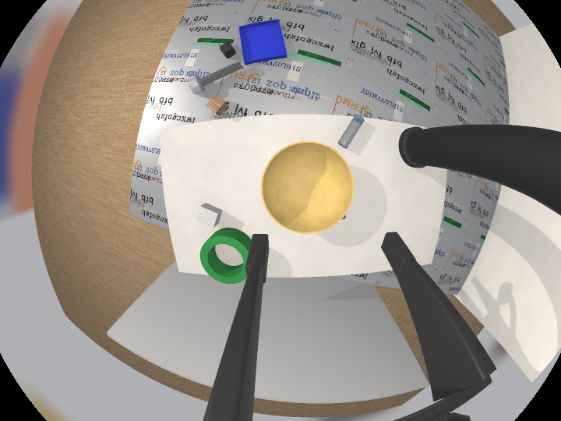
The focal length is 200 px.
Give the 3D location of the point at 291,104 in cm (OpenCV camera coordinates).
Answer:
(2.2, -20.4, 34.0)

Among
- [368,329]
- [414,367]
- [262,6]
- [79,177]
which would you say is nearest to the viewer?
[262,6]

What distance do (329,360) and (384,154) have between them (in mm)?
633

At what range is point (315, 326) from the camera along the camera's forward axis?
66.0cm

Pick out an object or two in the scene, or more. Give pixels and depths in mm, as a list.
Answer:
- bowl (307, 187): 373 mm
- battery (351, 131): 327 mm
- block (209, 215): 367 mm
- charger (227, 50): 287 mm
- bolt (199, 83): 307 mm
- tray (262, 41): 301 mm

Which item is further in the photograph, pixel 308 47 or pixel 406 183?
pixel 406 183

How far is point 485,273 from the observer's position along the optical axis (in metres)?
0.359

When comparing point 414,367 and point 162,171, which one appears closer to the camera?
point 162,171

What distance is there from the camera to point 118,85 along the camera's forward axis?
111.1 cm

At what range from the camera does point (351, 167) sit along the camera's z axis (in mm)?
364

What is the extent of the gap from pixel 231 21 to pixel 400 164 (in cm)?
50.0

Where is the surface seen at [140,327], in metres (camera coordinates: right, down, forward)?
(-0.421, 0.353, 0.408)

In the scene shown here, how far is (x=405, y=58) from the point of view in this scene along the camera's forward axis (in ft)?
0.962

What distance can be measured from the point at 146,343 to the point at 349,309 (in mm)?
833

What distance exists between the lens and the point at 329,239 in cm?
40.3

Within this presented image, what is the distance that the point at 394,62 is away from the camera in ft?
0.983

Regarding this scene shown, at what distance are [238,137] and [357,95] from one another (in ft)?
0.842

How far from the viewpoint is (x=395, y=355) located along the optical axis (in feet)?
1.739
